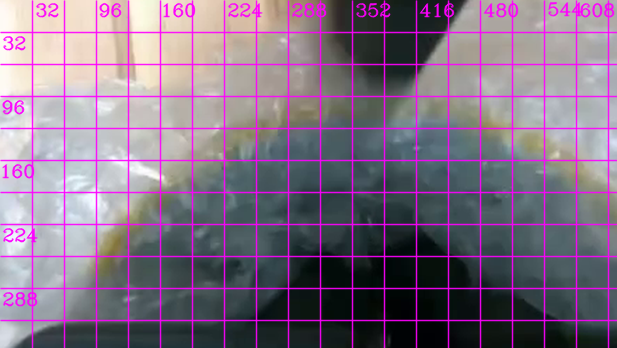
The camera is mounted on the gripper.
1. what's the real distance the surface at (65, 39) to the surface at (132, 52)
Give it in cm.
2.3 centimetres.
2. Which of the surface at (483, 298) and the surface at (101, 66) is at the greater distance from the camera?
The surface at (101, 66).
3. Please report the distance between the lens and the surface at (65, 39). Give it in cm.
15.8 centimetres.
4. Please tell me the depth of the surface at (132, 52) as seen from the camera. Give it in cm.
15.9 centimetres.
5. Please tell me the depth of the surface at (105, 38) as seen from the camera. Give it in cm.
15.9 centimetres.
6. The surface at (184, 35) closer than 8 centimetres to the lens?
No.
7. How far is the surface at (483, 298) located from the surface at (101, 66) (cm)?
14.6 centimetres.
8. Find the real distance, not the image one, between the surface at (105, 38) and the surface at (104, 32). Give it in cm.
0.2 centimetres.
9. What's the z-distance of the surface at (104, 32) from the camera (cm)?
15.9 centimetres.
